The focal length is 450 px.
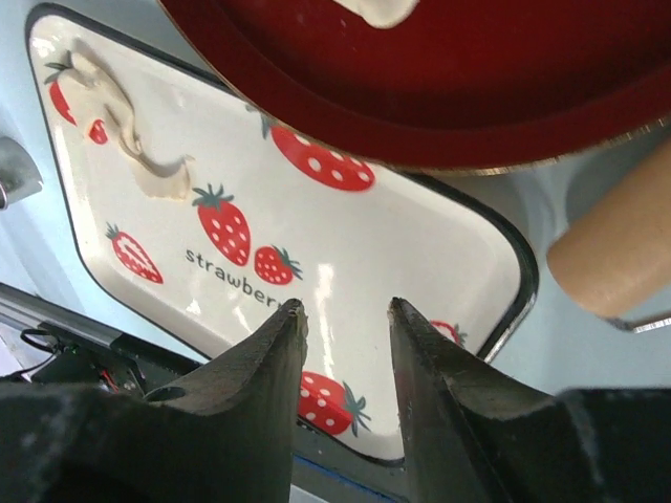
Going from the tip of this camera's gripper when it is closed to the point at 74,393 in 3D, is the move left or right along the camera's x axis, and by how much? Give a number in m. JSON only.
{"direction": "left", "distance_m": 0.024}

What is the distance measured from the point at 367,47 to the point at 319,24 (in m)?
0.026

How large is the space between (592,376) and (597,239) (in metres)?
0.110

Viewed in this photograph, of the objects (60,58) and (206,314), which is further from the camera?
(206,314)

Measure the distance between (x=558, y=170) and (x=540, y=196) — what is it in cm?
1.5

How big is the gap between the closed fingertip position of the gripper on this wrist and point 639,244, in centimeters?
10.8

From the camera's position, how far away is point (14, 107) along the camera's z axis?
386 millimetres

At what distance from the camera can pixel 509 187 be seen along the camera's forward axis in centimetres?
20.8

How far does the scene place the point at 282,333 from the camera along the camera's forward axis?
0.108 meters

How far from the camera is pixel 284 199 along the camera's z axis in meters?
0.281

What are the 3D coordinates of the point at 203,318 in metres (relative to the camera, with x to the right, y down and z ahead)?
(-0.118, 0.060, 0.407)

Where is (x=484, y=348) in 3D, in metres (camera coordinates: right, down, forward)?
(0.084, 0.055, 0.252)

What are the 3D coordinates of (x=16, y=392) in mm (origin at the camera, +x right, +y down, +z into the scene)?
(-25, 11, 36)

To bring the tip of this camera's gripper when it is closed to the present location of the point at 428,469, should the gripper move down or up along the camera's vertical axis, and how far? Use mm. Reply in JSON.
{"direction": "down", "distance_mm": 22}

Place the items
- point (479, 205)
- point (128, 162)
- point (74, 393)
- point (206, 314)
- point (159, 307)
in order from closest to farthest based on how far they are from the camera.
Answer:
point (74, 393)
point (479, 205)
point (128, 162)
point (206, 314)
point (159, 307)

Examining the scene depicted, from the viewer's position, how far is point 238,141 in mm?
275

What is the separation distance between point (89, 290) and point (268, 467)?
502mm

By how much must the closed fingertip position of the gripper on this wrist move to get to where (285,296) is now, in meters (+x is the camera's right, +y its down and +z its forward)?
(-0.040, 0.015, 0.184)

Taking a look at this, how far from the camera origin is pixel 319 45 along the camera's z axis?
0.705 ft

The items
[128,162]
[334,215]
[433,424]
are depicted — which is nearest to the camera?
[433,424]

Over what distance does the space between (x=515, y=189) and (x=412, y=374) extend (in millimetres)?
140

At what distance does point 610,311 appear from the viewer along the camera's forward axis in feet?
0.584

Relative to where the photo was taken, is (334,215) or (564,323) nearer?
(564,323)

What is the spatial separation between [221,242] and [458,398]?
0.950ft

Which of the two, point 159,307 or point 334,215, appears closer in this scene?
point 334,215

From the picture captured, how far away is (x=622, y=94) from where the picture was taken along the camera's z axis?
0.161 meters

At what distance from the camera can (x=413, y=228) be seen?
0.802 ft
